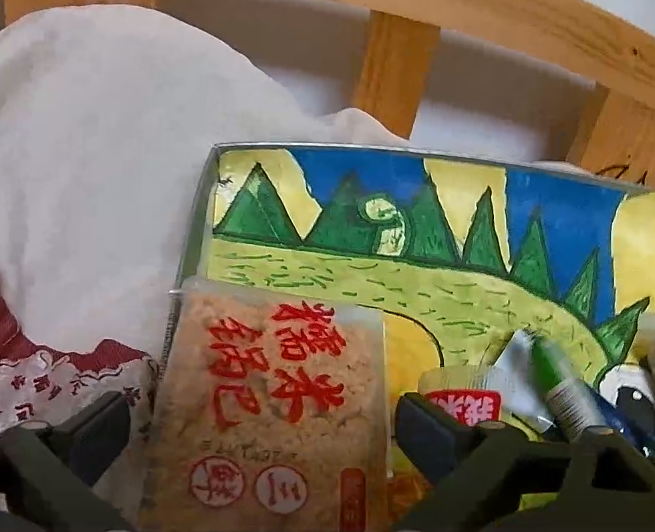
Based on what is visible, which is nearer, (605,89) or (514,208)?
(514,208)

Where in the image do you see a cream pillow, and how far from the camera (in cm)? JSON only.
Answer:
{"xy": [59, 137], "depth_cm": 22.7}

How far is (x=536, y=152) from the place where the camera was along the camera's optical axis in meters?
0.377

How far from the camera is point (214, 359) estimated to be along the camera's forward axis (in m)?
0.160

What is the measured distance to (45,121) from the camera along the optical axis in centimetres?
22.2

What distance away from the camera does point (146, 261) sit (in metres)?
0.245

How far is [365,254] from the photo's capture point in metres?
0.260

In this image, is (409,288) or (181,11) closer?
(409,288)

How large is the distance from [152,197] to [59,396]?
0.378 feet

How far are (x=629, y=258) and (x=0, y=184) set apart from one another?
379mm

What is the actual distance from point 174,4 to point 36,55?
106 mm

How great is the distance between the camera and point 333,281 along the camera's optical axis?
0.811ft

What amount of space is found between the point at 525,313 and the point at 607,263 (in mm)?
87

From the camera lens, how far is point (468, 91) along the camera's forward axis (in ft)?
1.125

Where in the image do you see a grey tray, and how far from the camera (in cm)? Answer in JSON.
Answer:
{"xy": [201, 210], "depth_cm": 23.4}

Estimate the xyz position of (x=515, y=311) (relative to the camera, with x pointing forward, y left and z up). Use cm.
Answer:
(25.2, -10.1, -2.3)

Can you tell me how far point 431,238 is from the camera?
0.271m

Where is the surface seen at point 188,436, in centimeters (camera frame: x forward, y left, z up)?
(13.6, 4.0, -5.1)

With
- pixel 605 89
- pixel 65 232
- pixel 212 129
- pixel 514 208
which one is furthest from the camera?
pixel 605 89
